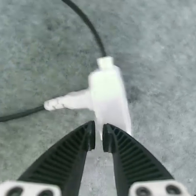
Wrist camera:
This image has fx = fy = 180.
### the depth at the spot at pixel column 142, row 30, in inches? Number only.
4.9

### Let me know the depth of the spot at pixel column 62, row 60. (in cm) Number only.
12.3

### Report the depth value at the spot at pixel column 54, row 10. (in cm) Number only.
11.6

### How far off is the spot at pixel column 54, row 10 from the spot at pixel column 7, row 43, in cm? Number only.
3.6

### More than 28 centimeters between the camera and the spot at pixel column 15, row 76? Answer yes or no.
No

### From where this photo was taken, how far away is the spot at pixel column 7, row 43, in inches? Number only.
4.7

